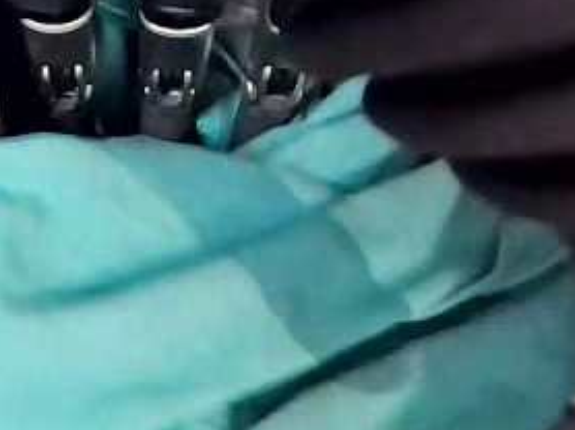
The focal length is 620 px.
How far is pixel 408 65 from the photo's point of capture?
0.226ft

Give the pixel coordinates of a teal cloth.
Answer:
(265, 342)

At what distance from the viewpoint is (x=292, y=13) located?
75 millimetres

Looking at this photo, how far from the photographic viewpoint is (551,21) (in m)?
0.060

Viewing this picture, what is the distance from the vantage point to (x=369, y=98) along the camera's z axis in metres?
0.083

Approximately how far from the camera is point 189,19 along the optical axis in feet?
0.325

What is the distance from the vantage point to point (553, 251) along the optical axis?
115 mm

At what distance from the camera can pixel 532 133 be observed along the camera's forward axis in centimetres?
6.5

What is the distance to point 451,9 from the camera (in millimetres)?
62
